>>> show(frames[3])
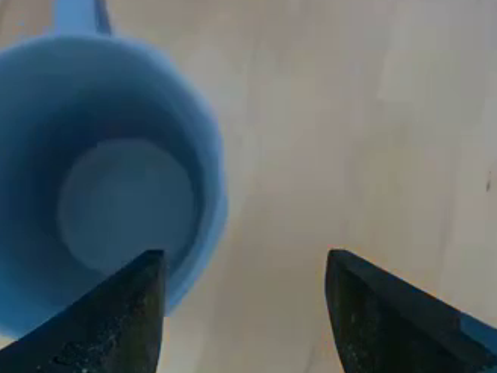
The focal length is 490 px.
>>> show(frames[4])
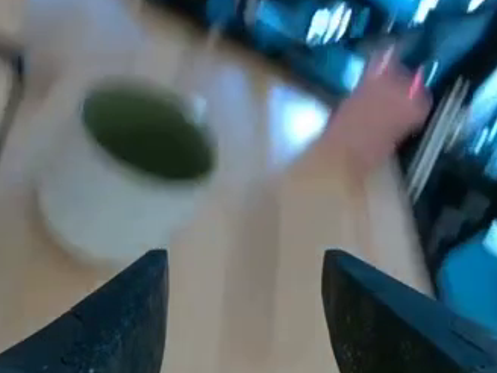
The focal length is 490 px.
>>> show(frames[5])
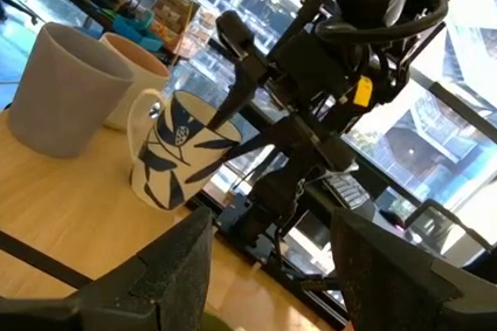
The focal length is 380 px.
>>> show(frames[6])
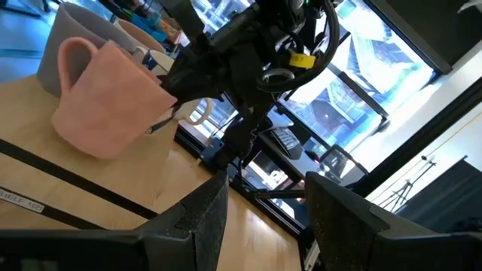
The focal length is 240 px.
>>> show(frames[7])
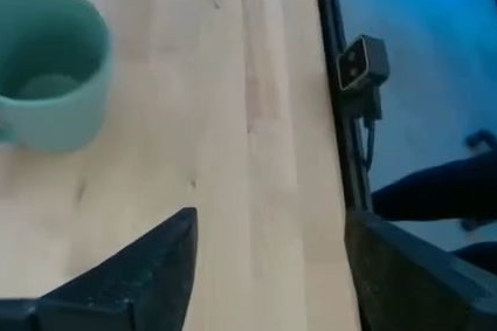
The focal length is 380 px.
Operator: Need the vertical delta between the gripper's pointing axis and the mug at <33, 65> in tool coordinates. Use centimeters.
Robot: 2.2 up
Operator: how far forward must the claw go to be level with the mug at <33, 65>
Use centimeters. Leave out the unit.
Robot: 20.4
